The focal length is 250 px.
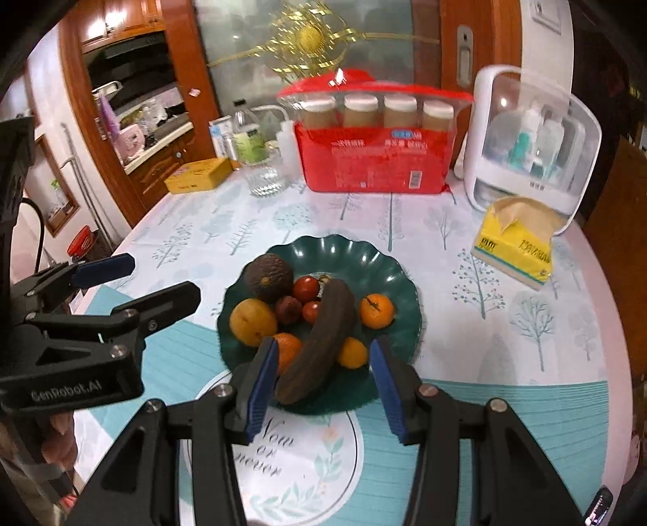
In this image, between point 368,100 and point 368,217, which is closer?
point 368,100

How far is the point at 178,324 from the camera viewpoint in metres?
0.313

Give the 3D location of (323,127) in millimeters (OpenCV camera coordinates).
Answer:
(-1, -246, 349)

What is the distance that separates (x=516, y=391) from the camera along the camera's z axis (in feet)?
0.667

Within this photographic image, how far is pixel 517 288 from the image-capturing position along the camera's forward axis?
288 millimetres

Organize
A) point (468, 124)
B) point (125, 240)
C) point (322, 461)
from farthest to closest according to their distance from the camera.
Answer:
point (125, 240) → point (468, 124) → point (322, 461)

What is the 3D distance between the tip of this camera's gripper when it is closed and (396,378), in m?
0.050

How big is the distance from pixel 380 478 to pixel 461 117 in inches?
25.59

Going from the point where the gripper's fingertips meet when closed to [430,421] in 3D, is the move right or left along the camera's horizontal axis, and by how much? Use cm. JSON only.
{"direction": "right", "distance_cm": 3.2}

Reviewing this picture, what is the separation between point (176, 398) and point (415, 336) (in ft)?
0.971

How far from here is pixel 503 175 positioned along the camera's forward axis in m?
0.309

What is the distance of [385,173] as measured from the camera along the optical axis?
41.3 centimetres

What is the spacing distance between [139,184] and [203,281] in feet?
4.057

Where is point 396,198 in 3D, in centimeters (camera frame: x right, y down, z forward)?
(13.9, -15.5, 44.4)

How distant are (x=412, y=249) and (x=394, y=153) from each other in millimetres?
172

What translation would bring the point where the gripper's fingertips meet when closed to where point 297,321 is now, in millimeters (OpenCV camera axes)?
(-34, 15, 162)

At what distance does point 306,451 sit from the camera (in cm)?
20.4

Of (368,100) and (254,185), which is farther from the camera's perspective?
(254,185)

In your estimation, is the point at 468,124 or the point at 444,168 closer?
the point at 444,168

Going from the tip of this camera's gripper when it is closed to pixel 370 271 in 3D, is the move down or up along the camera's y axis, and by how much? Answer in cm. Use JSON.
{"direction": "up", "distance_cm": 4.5}

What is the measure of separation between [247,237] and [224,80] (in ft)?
1.647

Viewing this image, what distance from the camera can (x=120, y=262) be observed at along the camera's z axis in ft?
0.481

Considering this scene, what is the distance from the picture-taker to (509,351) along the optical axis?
0.235 metres

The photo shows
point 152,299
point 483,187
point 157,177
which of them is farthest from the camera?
point 157,177

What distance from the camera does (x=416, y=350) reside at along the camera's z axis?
10.26 inches

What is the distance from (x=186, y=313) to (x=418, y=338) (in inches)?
8.66

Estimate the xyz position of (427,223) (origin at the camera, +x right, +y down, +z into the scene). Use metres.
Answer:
(0.176, -0.094, 0.391)
